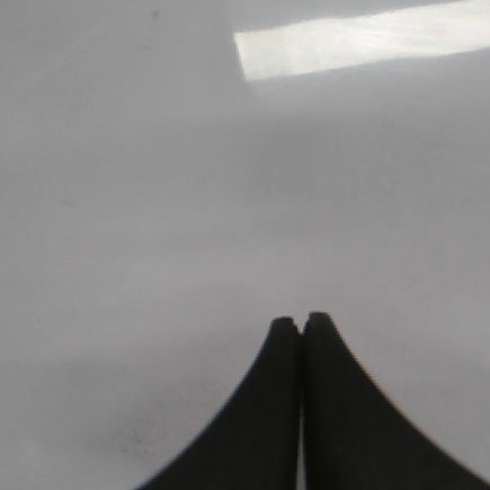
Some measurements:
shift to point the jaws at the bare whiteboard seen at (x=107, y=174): 6.4 cm left, 1.7 cm up
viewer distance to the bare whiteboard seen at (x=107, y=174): 18.4 cm
